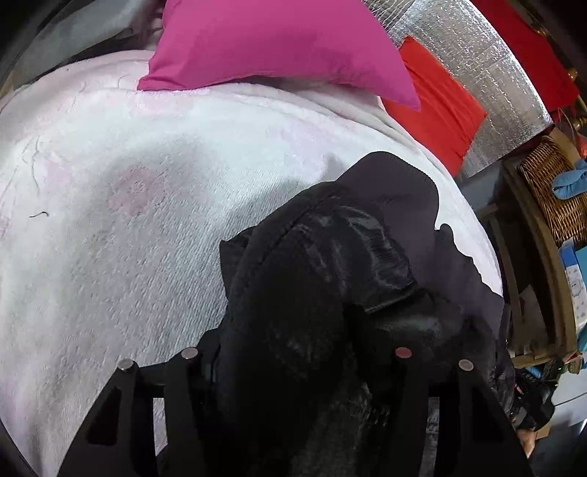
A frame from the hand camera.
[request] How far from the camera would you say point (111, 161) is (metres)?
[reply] about 0.115 metres
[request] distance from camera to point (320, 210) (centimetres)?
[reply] about 11.2 centimetres
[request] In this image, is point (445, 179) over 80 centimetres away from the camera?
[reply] no
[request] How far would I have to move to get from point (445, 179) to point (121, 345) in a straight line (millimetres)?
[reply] about 683 millimetres
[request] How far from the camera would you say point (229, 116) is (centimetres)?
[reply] about 19.1 centimetres
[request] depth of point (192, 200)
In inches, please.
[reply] about 5.5 inches
